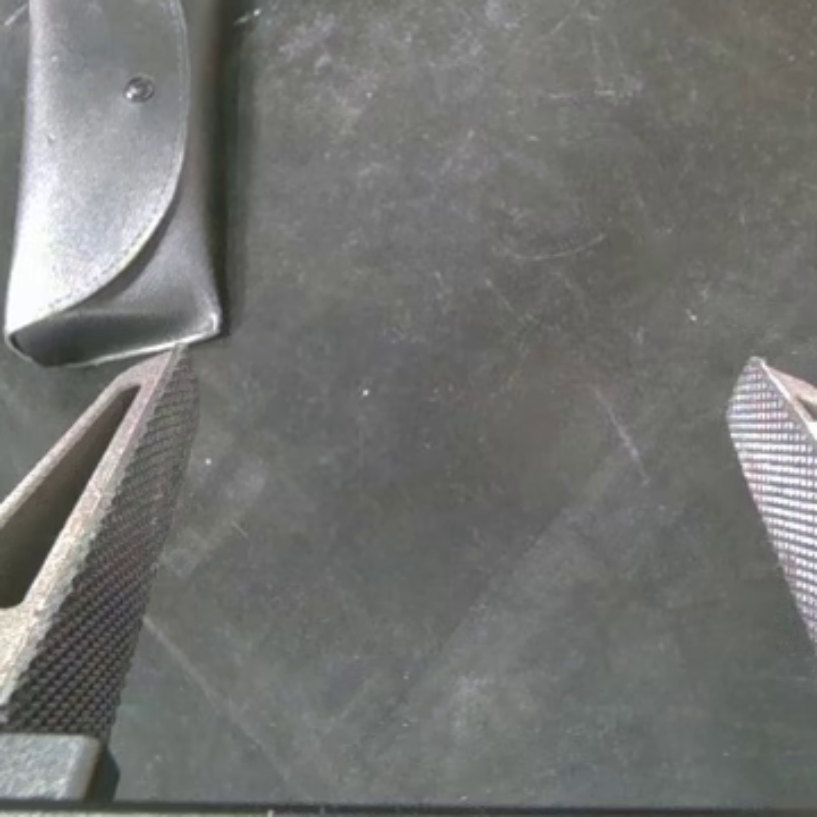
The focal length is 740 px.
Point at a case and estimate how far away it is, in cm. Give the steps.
Location: (114, 184)
Endpoints: (21, 182), (207, 182)
Size in pixels = 207 - 21 = 186 px
Real size ≈ 6.3 cm
Distance from the camera = focal length · real size / size in pixels = 740 · 6.3 / 186 = 25.1 cm
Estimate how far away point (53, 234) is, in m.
0.247
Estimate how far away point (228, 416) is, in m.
0.259
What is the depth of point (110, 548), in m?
0.096
